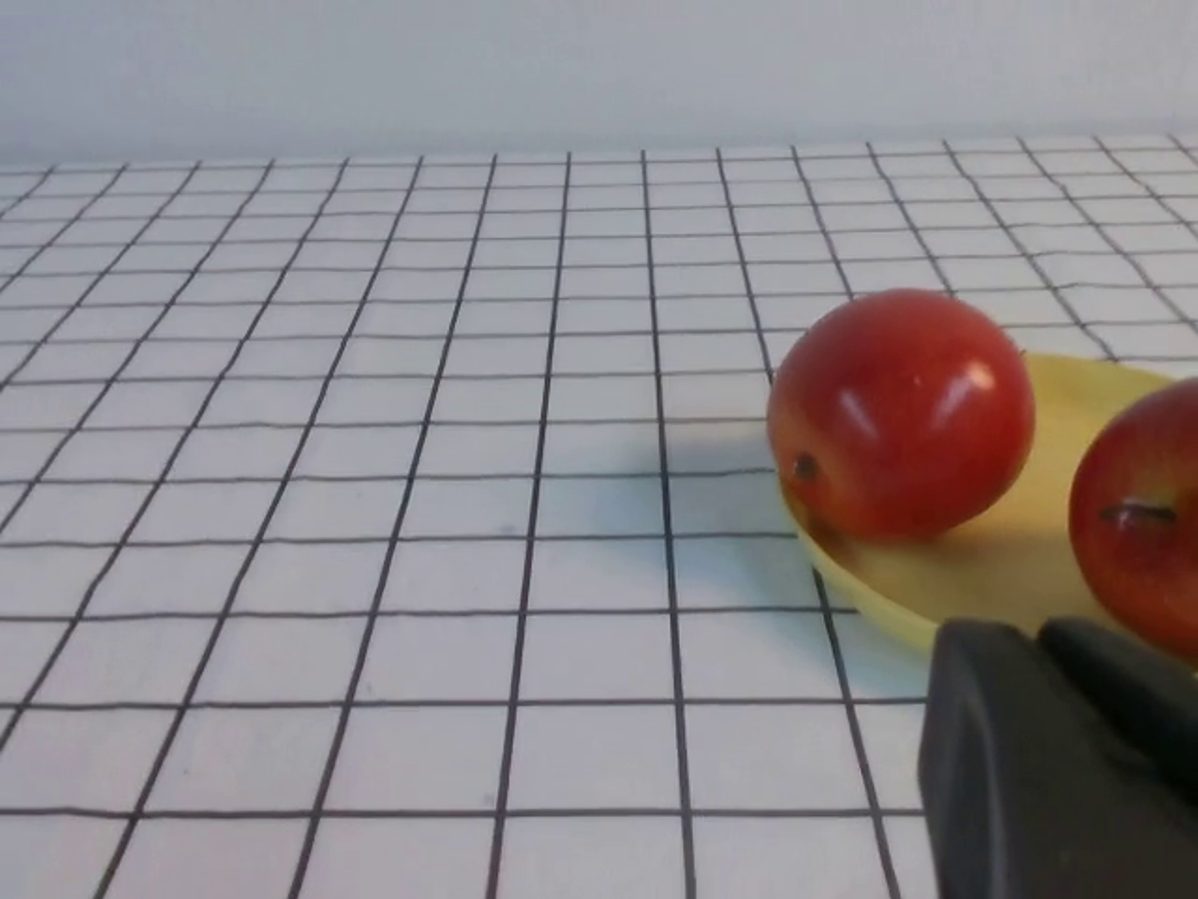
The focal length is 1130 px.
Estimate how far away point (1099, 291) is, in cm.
54.0
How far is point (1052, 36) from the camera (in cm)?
69.7
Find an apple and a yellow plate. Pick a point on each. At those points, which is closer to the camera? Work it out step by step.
Apple: at (1133, 495), depth ≈ 30.4 cm
Yellow plate: at (1004, 566), depth ≈ 36.6 cm
Depths: 30.4 < 36.6
Closer: apple
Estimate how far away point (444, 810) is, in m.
0.30
